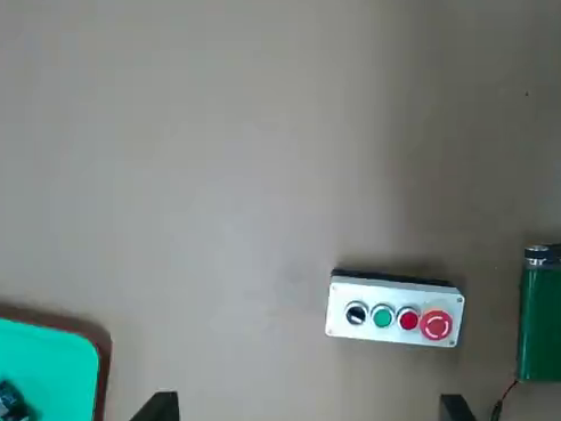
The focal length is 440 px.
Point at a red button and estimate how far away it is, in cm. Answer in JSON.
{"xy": [437, 324], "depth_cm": 54.2}
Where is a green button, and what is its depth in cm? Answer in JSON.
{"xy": [383, 316], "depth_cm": 54.8}
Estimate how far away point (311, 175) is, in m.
0.58
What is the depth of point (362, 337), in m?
0.56
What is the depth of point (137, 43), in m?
0.55
